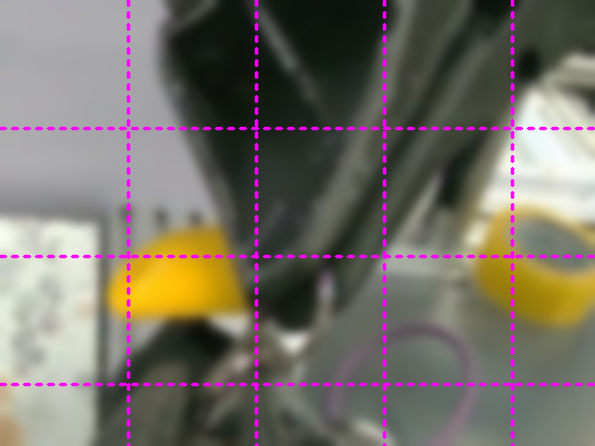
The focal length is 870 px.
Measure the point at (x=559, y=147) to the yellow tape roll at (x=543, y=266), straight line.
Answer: 12 inches.
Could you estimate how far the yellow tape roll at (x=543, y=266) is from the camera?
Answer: 30 inches.
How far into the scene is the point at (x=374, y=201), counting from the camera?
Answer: 6 inches.
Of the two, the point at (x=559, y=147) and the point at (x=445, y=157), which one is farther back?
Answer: The point at (x=559, y=147).
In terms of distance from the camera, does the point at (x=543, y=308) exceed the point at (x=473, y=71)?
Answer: Yes.
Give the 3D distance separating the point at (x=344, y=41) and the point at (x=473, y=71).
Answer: 1 inch.
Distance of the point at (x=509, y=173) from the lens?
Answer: 37 inches.
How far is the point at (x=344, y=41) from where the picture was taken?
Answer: 7 inches.
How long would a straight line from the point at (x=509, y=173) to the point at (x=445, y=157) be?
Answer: 31 inches.
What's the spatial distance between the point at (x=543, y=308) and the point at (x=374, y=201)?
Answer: 24 inches.
